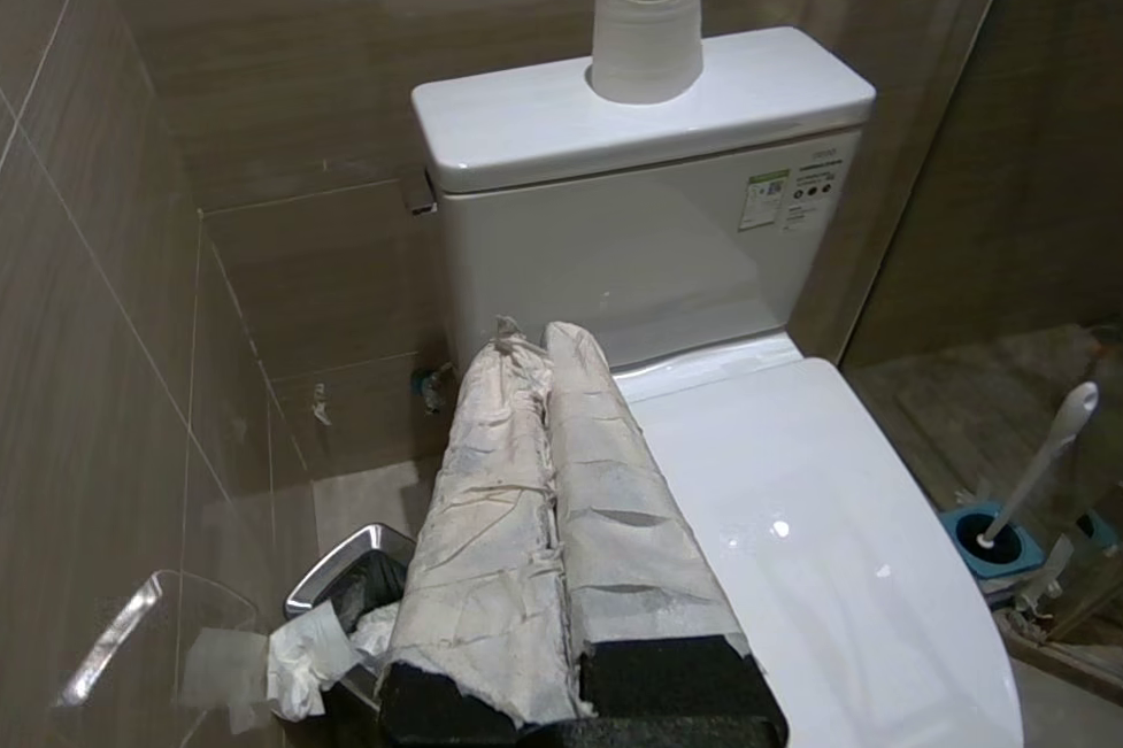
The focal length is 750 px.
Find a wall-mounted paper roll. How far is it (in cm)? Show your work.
Pixel: (669, 44)
Opposite edges: (593, 37), (700, 37)
Span in pixels = 700 − 593 = 107 px
Actual span ≈ 9.9 cm
Depth = focal length × actual span ÷ span in pixels = 750 × 9.9 ÷ 107 = 69.4 cm
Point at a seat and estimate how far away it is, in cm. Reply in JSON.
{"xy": [847, 581], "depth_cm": 67.8}
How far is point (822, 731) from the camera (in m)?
0.60
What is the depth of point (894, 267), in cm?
118.8
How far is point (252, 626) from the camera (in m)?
0.78
